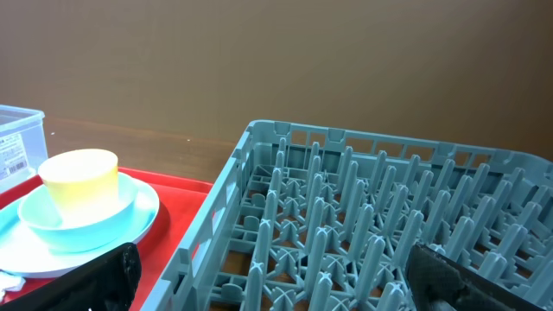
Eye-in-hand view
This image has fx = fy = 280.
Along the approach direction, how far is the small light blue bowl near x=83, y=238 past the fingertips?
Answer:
The forward distance from the fingertips along the tool axis to the small light blue bowl near x=83, y=238 is 159 millimetres.
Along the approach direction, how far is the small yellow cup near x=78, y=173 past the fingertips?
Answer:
The forward distance from the fingertips along the tool axis to the small yellow cup near x=78, y=173 is 198 millimetres.
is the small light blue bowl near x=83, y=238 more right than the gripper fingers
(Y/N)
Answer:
N.
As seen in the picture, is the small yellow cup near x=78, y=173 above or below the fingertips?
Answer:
The small yellow cup near x=78, y=173 appears above the fingertips in the picture.
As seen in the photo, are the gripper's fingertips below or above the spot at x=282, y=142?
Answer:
In the photo, the gripper's fingertips are below the spot at x=282, y=142.
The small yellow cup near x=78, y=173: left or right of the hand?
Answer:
Relative to the end effector, the small yellow cup near x=78, y=173 falls on the left.
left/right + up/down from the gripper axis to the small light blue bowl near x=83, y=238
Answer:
The alignment correction needed for the small light blue bowl near x=83, y=238 in the tool frame is 204 millimetres to the left and 132 millimetres down.
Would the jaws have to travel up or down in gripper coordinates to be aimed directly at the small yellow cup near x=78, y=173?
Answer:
In gripper coordinates, the vertical direction toward the small yellow cup near x=78, y=173 is down.
